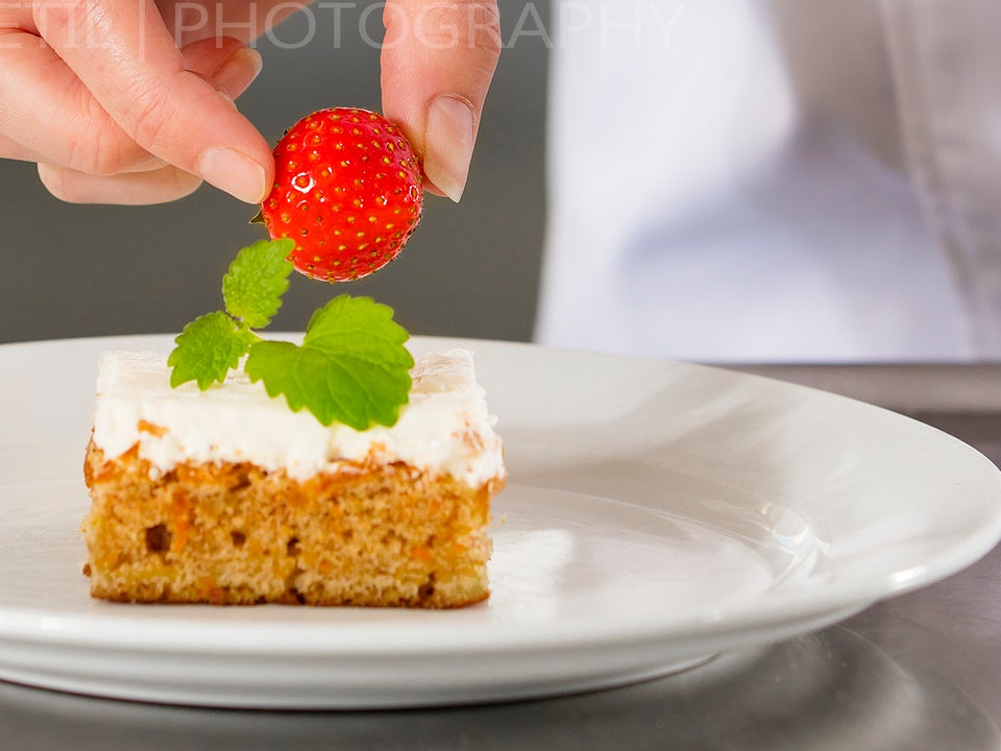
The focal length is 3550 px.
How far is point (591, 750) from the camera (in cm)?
59.3
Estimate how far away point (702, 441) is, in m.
0.75
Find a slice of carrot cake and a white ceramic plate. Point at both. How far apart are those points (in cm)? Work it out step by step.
Slice of carrot cake: at (290, 494), depth: about 69.6 cm
White ceramic plate: at (566, 572), depth: about 67.6 cm
Offset across the image: about 5.4 cm
Depth offset = 69.6 - 67.6 = 2.0 cm
Straight-line distance = sqrt(offset across the image^2 + depth offset^2) = sqrt(5.4^2 + 2.0^2) = 5.8 cm
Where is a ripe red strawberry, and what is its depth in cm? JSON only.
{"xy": [343, 192], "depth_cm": 70.3}
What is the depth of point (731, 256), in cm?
98.0
